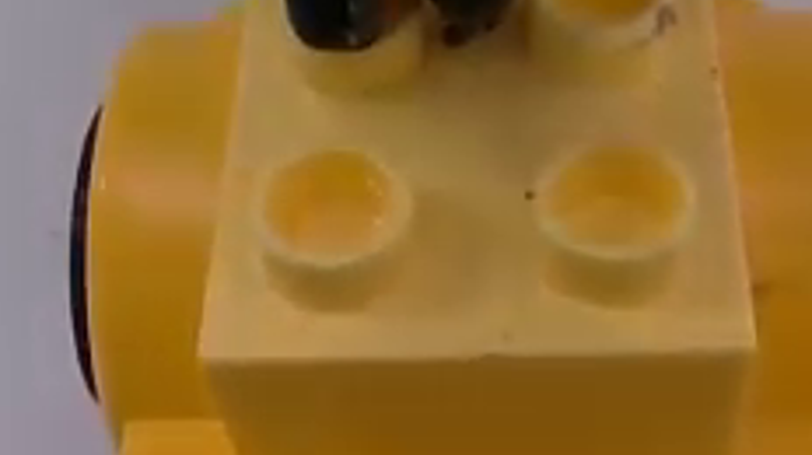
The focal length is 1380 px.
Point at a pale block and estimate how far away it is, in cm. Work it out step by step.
Pixel: (484, 400)
Edge pixels: (217, 216), (735, 200)
Size in pixels = sqrt((735 - 217)^2 + (216 - 200)^2) = 518 px
True size: about 3.2 cm
Distance = focal length * true size / size in pixels = 1380 * 3.2 / 518 = 8.5 cm
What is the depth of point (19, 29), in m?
0.149
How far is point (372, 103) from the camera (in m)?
0.090
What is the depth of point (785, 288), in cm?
9.4
